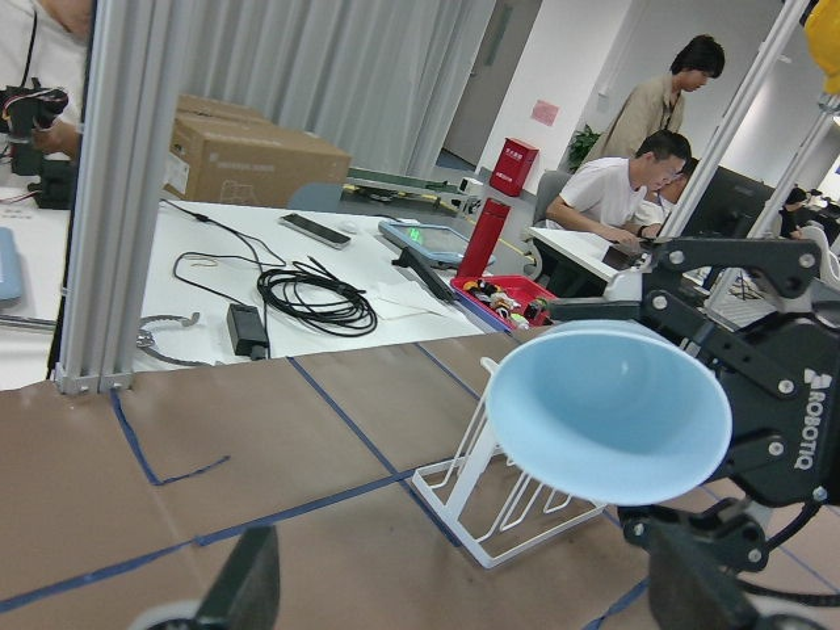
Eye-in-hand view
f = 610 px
Q1. From this vantage point, how far off is the light blue IKEA cup seen at column 601, row 410? Reply in plain English.
A1. The z-distance from the camera to the light blue IKEA cup seen at column 601, row 410 is 26.4 cm.

Q2. For the fingers to point straight at the light blue IKEA cup seen at column 601, row 410, how much horizontal and vertical travel is needed? Reply in plain English.
A2. To aim the arm at the light blue IKEA cup seen at column 601, row 410, jog it 6.4 cm to the right and 0.5 cm up.

